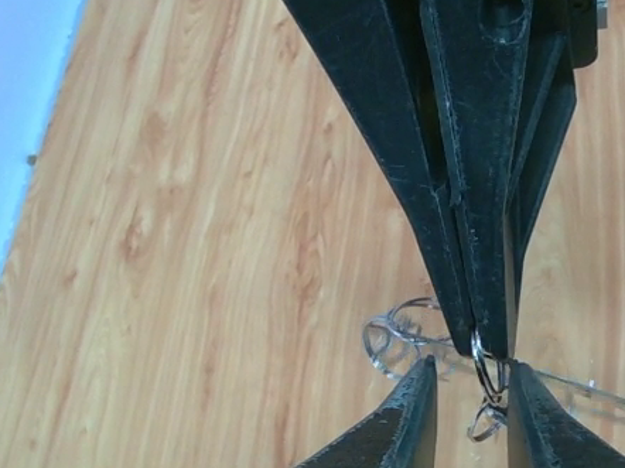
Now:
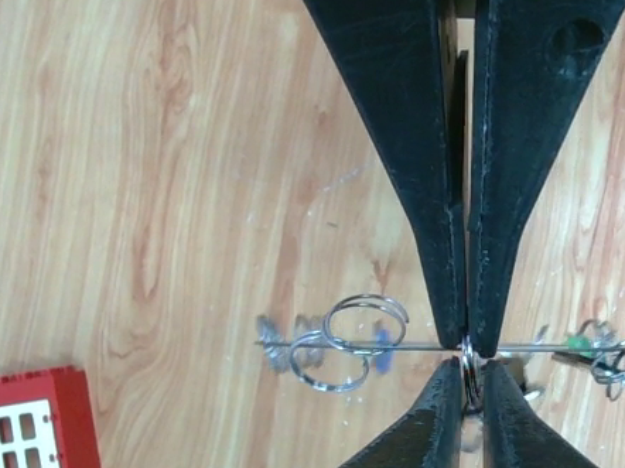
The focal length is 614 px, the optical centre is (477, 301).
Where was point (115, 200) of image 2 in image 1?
[261, 384]
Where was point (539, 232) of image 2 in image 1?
out of view
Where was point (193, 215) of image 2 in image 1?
[324, 388]
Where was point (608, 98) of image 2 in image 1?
out of view
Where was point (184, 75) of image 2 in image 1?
[315, 273]
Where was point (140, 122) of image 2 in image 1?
[282, 316]
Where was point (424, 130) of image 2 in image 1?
moved
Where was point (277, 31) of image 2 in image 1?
[387, 225]
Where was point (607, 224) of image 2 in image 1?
out of view
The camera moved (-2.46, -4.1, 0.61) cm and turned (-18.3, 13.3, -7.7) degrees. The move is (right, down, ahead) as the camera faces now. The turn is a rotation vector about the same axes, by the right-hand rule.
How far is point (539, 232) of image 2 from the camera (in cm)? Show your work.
Same point in image 1: out of view, so can't triangulate
Depth by eye ≈ 40.6 cm
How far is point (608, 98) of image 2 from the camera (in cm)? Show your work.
Same point in image 1: out of view, so can't triangulate
Depth by eye ≈ 40.6 cm
